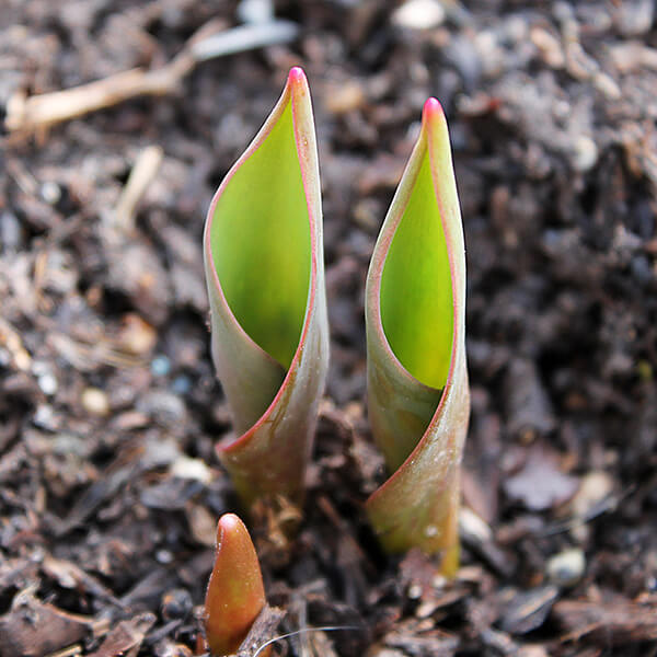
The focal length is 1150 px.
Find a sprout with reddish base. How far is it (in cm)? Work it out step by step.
Position in the image: (418, 352)
Edges: (415, 545), (431, 99)
Size in the image = sqrt((431 - 415)^2 + (545 - 99)^2) = 446 px
Actual size: about 7.0 cm
Depth = focal length * actual size / size in the image = 1150 * 7.0 / 446 = 18.0 cm
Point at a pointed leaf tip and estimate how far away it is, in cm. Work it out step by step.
Position in the image: (232, 588)
Edges: (227, 654), (238, 517)
Size in the image = sqrt((238 - 227)^2 + (654 - 517)^2) = 137 px
Actual size: about 2.1 cm
Depth = focal length * actual size / size in the image = 1150 * 2.1 / 137 = 17.6 cm
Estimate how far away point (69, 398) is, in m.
0.232
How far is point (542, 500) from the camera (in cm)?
23.7
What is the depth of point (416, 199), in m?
0.171
